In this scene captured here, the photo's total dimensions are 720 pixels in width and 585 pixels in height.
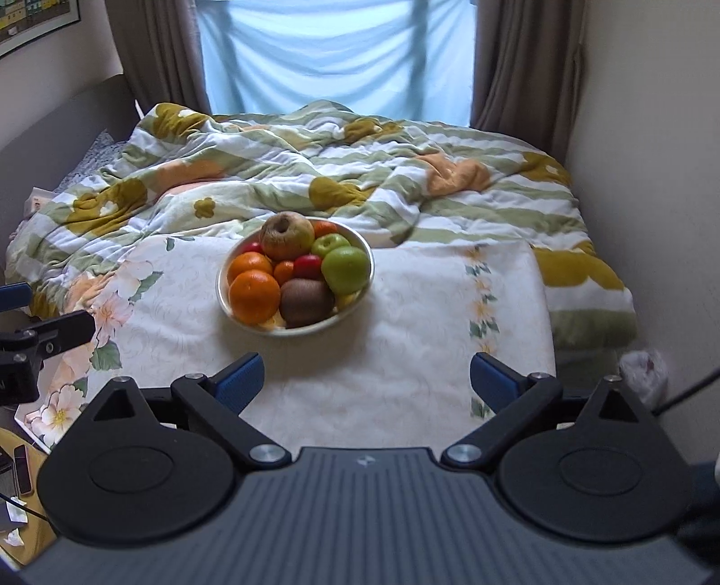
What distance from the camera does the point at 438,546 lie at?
0.035 meters

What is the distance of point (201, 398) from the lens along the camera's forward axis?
0.247 ft

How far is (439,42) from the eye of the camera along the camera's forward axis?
1.191 meters

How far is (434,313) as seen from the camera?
0.396 meters

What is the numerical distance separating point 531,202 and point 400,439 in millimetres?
787

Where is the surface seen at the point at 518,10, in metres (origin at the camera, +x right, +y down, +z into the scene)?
(0.578, -0.995, 0.856)

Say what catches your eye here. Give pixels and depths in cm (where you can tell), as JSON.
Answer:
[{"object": "pale bowl", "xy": [223, 288]}, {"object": "phone", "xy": [23, 468]}, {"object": "kiwi", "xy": [307, 302], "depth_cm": 36.1}, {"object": "wrinkled brown apple", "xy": [287, 235], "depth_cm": 40.6}, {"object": "rumpled striped flower quilt", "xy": [315, 171]}, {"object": "small tangerine", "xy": [284, 271], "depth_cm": 39.3}]

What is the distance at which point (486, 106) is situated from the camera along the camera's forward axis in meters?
1.229

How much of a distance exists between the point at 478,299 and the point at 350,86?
4.480 feet

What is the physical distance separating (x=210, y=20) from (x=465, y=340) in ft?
5.818

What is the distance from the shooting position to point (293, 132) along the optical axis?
3.573 ft

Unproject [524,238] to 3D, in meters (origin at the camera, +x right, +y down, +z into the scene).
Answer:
(0.398, -0.094, 0.761)

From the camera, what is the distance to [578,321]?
1.674ft

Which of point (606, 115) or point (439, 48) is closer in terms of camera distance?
point (606, 115)

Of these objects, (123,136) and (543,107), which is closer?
(543,107)

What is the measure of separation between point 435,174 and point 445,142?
0.299 m

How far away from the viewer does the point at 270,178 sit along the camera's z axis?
932mm

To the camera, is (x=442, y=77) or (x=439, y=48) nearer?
(x=439, y=48)
